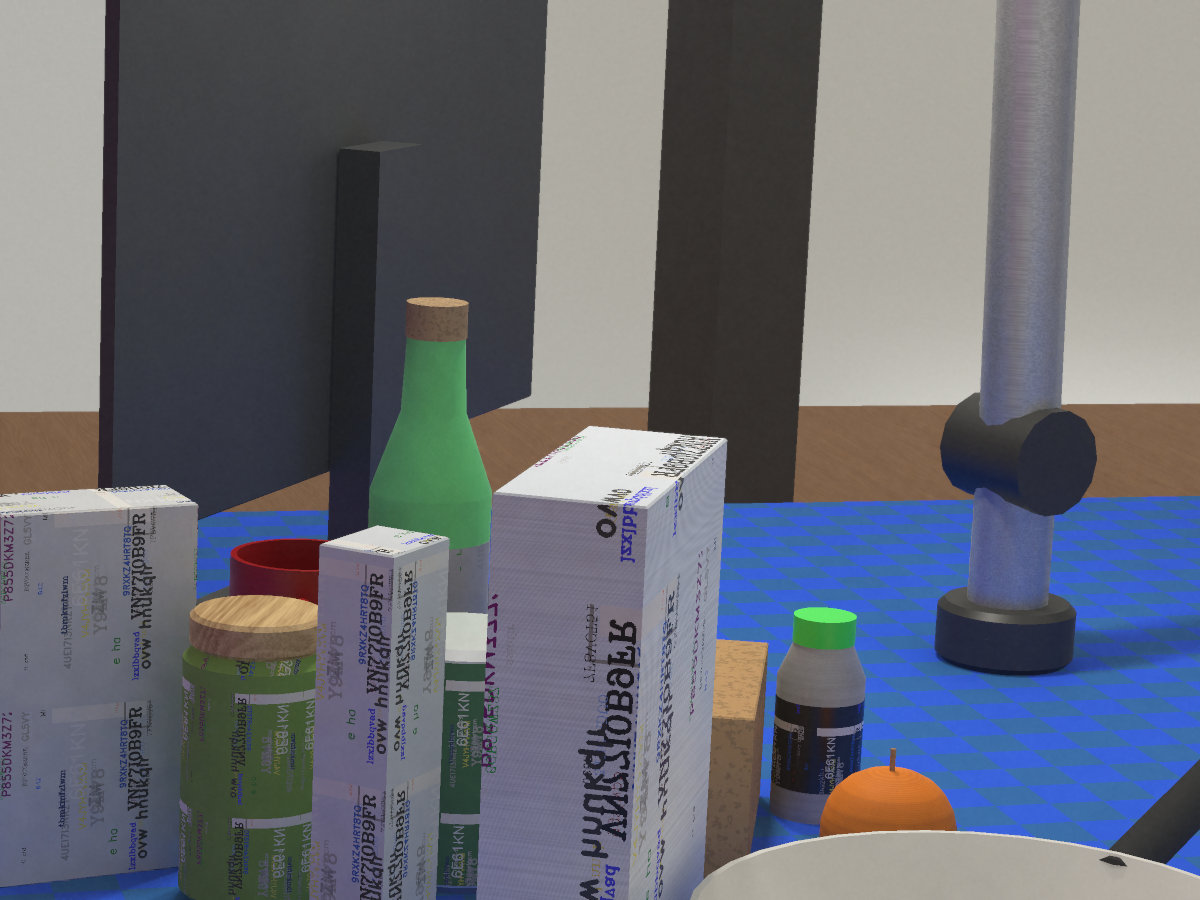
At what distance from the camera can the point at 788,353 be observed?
424.0 cm

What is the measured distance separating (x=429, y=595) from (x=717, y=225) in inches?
116.58

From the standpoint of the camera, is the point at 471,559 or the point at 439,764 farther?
the point at 471,559

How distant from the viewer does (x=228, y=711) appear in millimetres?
1314

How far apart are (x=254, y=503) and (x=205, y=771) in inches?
150.44

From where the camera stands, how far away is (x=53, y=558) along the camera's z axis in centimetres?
133.9

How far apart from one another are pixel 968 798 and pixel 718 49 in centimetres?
272.6

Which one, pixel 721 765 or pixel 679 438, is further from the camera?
pixel 721 765

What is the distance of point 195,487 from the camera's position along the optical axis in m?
1.630

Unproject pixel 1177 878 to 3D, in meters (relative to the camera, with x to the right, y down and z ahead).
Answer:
(0.240, 0.178, 1.311)

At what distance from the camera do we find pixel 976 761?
161.4 centimetres

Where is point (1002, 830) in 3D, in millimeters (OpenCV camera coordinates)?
(192, 181, 1503)

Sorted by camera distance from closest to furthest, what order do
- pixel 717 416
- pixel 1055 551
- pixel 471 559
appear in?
pixel 471 559, pixel 1055 551, pixel 717 416

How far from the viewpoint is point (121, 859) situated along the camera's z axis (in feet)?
4.531

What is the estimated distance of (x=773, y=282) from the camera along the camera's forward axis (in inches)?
165.91

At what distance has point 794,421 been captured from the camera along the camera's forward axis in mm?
4263

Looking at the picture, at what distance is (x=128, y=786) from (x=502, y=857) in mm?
246
